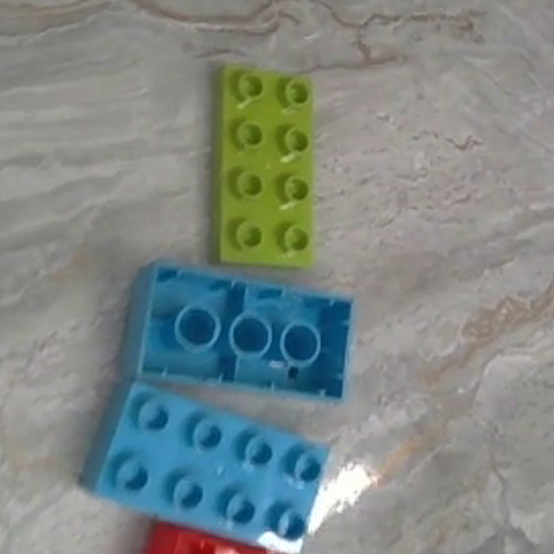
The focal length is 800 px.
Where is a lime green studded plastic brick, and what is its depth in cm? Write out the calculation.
Position in the image: (268, 110)
Edges: (264, 72), (264, 264)
Size in pixels = 264 − 72 = 192 px
Real size ≈ 6.3 cm
Distance from the camera = focal length × real size / size in pixels = 800 × 6.3 / 192 = 26.2 cm
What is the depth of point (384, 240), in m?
0.28
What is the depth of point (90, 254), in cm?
23.5
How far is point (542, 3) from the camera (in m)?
0.34
